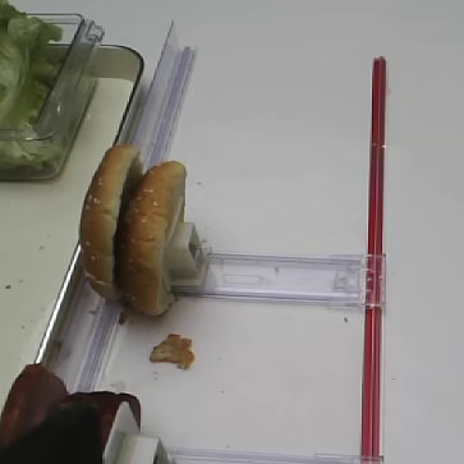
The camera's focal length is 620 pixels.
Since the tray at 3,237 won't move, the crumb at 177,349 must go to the left in the image to meet it.
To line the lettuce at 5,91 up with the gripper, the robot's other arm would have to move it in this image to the right.
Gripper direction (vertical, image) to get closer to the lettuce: up.
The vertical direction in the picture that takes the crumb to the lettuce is up.
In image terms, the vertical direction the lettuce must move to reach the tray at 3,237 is down.
